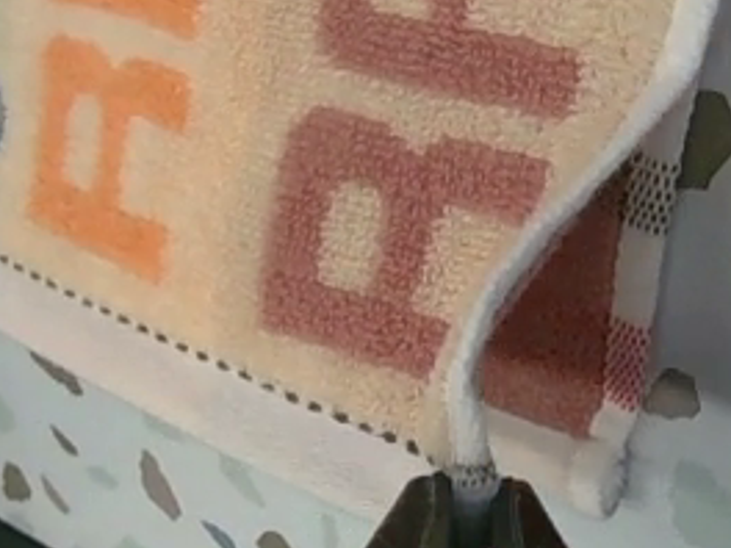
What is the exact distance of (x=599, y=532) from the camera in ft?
0.616

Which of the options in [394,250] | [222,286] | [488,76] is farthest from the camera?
[222,286]

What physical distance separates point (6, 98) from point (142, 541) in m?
0.131

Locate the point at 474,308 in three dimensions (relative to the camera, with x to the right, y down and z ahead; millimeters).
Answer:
(16, 5, 156)

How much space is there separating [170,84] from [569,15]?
7.7cm

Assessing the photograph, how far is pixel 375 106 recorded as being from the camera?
16.2cm

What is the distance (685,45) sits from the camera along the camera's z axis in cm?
12.9

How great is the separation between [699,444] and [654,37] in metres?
0.067

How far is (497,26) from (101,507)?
0.678ft

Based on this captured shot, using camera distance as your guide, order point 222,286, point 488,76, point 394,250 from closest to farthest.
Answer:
point 488,76 → point 394,250 → point 222,286

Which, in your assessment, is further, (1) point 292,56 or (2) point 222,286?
(2) point 222,286

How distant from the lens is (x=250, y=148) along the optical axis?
0.182 metres

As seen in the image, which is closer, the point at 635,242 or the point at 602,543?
the point at 635,242

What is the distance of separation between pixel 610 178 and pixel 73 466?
0.658ft

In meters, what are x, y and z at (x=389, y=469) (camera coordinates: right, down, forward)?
(0.004, 0.034, 0.186)

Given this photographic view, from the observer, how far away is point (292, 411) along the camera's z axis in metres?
0.197

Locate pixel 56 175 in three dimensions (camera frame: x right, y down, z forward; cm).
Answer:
(-5.8, -1.8, 21.8)

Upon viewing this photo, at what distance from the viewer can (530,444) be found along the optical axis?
17.3 centimetres

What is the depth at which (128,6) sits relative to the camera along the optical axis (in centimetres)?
18.8

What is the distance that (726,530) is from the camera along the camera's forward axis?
16.9 cm

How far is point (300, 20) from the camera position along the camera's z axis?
0.166 meters

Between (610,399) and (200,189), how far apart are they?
0.259ft
